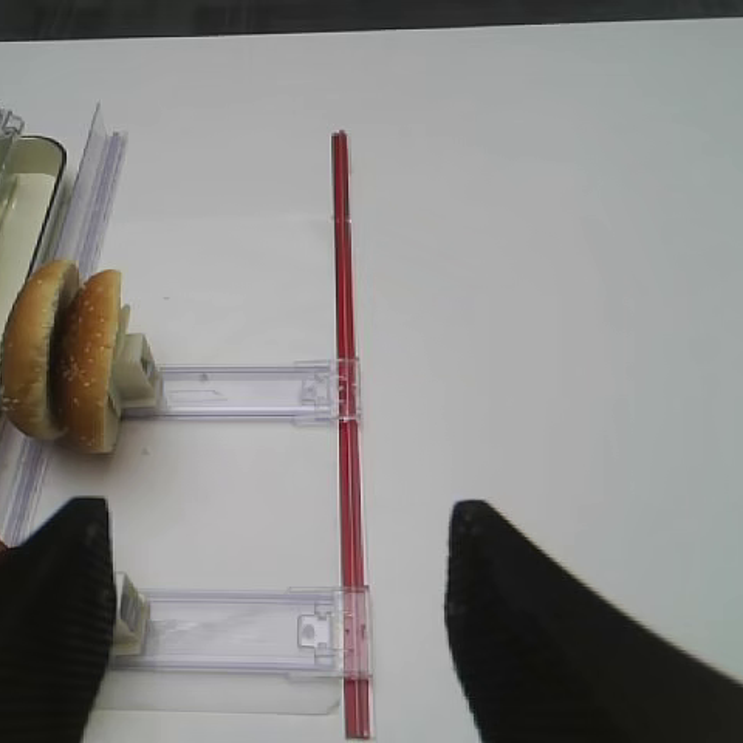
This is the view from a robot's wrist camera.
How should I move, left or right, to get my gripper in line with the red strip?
right

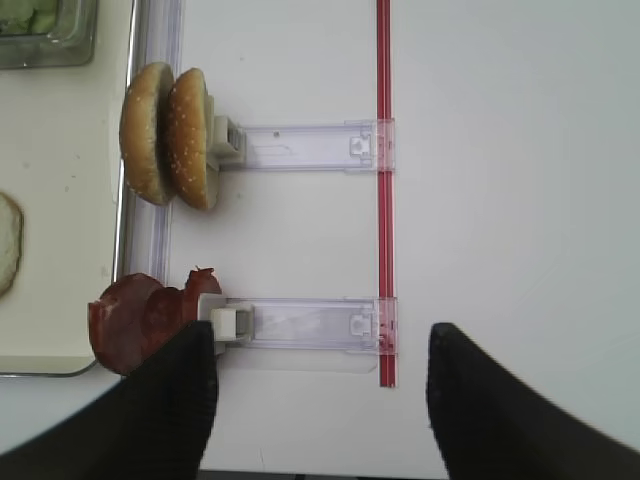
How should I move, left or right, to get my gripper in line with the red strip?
right

